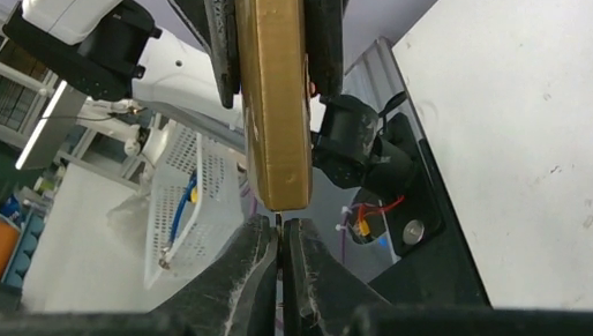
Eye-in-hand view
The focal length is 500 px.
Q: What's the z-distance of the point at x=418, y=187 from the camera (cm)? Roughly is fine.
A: 59 cm.
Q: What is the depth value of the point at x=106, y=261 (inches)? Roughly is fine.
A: 104 in.
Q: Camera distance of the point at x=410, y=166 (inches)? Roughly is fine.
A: 23 in.
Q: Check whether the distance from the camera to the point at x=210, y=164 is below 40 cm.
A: No.
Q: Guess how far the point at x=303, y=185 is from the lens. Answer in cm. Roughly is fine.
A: 11 cm.
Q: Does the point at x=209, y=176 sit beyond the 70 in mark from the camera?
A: No.
